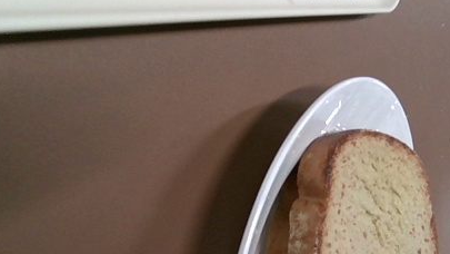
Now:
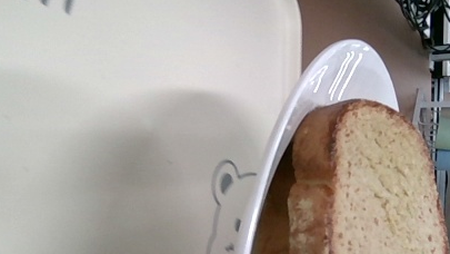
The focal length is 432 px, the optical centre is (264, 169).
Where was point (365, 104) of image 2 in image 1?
moved
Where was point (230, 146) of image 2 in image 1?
out of view
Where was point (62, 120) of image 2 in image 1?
out of view
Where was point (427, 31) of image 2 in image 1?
out of view
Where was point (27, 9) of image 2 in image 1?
out of view
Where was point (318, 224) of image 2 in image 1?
moved
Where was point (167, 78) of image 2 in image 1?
out of view
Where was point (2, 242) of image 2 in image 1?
out of view
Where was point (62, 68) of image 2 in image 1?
out of view
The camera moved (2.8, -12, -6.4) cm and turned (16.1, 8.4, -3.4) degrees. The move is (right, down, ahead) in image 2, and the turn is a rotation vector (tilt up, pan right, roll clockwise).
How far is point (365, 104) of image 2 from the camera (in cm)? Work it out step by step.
Same point in image 1: it moved, so can't triangulate
Estimated depth ≈ 16.9 cm
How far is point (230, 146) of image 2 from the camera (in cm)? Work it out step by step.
Same point in image 1: out of view, so can't triangulate
Estimated depth ≈ 32.2 cm
